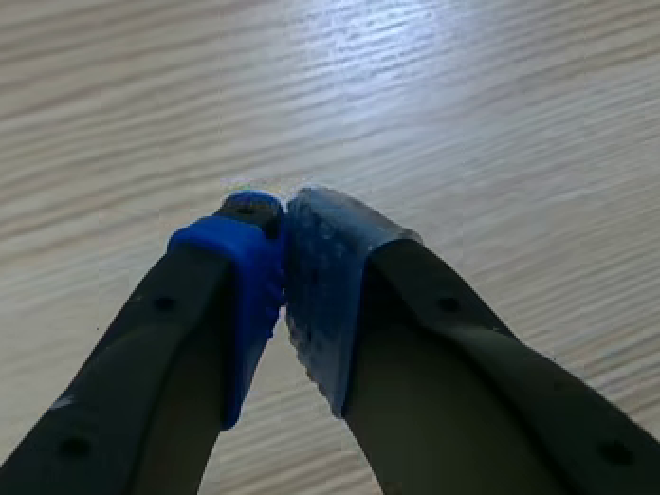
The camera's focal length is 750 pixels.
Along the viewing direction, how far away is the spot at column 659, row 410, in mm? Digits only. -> 200
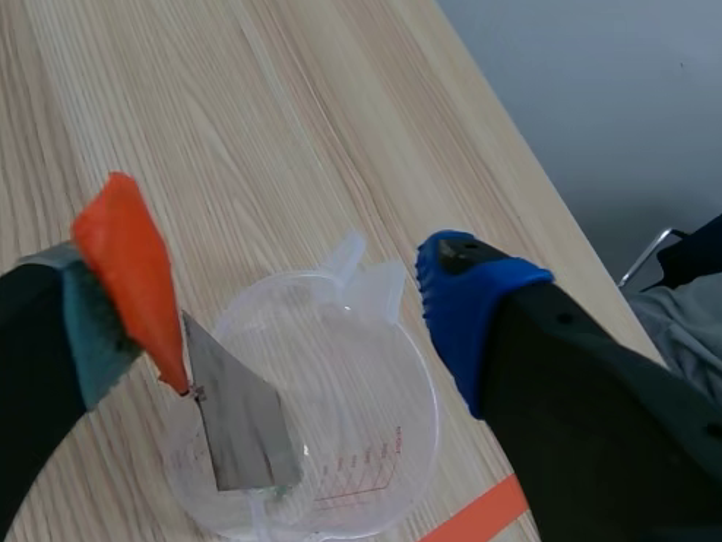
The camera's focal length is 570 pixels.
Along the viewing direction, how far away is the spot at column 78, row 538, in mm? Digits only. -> 215
